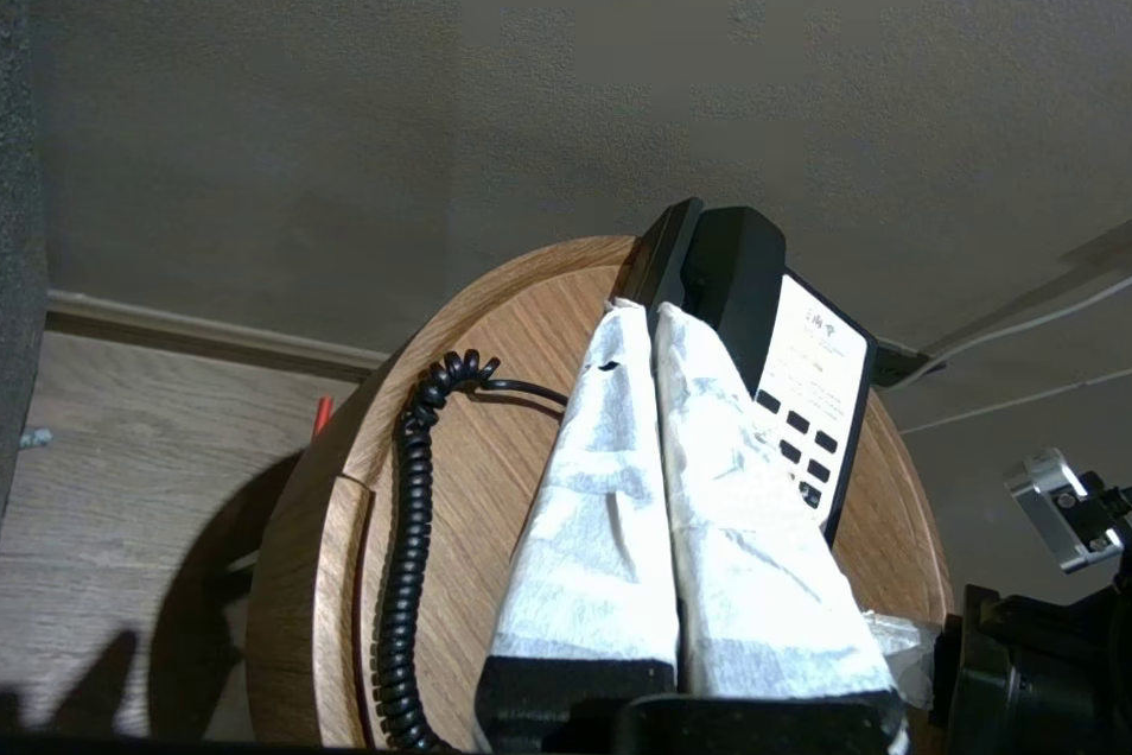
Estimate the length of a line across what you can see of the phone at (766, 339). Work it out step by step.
Real span ≈ 16.4 cm
Edges: (661, 215), (855, 445)
Span in the image = √((855 - 661)² + (445 - 215)²) = 301 px
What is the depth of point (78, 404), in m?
0.803
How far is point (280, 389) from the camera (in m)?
0.917
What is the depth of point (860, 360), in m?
0.445
